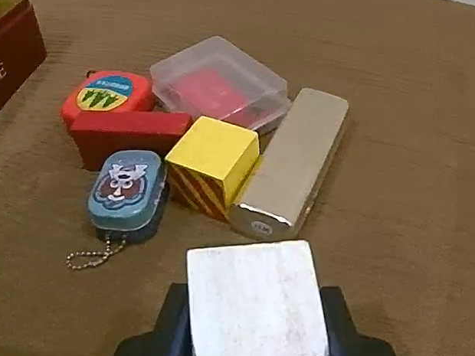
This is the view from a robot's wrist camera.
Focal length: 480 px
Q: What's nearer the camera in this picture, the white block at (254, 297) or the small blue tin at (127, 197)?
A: the white block
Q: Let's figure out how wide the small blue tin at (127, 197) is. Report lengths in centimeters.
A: about 3.4 centimeters
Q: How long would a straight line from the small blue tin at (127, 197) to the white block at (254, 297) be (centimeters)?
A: about 11.6 centimeters
